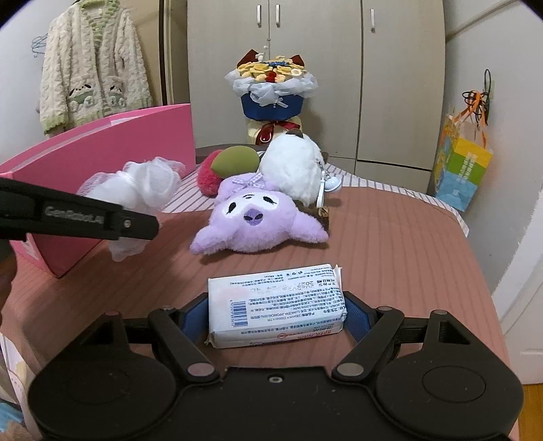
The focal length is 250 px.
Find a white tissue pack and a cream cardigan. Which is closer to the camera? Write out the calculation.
White tissue pack: at (275, 302), depth ≈ 12.3 cm
Cream cardigan: at (92, 68), depth ≈ 65.5 cm
Compare the depths: 12.3 < 65.5
Closer to the camera: white tissue pack
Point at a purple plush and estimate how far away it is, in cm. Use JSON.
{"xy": [255, 217], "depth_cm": 20.5}
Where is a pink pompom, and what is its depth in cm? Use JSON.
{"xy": [209, 180], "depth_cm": 28.1}
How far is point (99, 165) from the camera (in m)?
0.20
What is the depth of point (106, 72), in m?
0.74
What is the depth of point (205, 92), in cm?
90.0
